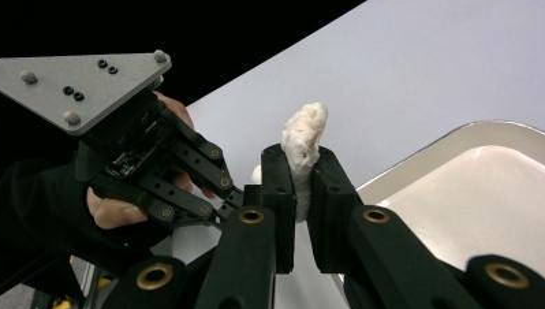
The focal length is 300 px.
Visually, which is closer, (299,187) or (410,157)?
(299,187)

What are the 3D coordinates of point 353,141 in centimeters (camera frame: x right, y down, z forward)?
(7.3, -1.2, 27.1)

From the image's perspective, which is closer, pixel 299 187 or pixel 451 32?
pixel 299 187

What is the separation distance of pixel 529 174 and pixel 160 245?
29.9 cm

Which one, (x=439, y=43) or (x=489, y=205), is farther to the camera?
(x=439, y=43)

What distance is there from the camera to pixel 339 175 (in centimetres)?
8.6

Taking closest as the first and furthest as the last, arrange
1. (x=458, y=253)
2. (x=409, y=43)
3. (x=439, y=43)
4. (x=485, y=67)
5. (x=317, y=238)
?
(x=317, y=238) → (x=458, y=253) → (x=485, y=67) → (x=439, y=43) → (x=409, y=43)

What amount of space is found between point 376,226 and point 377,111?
24.0 centimetres

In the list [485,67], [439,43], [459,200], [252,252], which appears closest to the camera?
[252,252]

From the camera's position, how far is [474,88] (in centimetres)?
25.1

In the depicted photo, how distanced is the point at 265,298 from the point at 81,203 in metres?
0.26

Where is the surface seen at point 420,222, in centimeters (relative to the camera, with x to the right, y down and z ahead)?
(9.4, 4.3, 19.1)

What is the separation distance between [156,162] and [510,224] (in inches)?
8.37

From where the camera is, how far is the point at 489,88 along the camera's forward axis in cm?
24.4

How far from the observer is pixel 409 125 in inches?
10.05

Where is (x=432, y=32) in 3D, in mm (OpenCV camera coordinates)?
(182, -139, 336)

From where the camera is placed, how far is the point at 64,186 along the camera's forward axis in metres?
0.27

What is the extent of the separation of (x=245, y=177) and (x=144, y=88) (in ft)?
0.52

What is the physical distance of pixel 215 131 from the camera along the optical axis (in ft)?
1.30

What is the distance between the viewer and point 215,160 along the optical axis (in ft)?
0.63

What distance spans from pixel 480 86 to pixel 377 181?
0.436ft

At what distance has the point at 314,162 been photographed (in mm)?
96

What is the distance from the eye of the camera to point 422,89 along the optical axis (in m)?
0.28
